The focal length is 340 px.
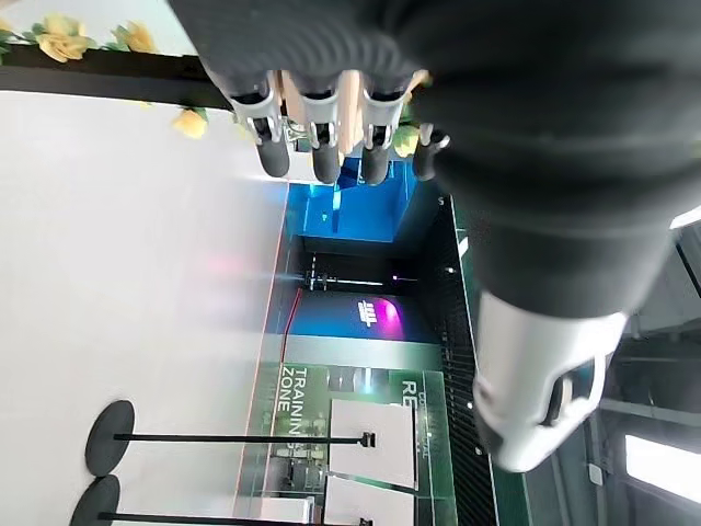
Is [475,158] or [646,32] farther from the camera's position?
[475,158]

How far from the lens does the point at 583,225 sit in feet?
0.20

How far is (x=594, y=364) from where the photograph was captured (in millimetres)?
113

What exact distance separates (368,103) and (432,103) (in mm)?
78

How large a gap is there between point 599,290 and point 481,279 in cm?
2.5

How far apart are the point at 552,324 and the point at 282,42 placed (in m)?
0.09

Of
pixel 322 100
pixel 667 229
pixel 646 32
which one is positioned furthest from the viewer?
pixel 322 100

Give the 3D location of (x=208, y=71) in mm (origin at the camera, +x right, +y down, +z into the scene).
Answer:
(-38, -54, 88)

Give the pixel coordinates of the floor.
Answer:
(131, 285)

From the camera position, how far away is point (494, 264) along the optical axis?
0.08 metres

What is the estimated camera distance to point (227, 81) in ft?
0.29

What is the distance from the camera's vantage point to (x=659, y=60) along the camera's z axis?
0.145ft

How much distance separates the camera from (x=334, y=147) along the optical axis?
0.16 meters

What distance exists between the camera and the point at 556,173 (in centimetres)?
5.8

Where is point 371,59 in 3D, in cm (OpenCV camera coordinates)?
(0.3, -4.5, 7.0)

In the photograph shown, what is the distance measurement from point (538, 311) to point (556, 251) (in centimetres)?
2.0

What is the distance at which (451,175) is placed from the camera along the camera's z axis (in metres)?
0.07
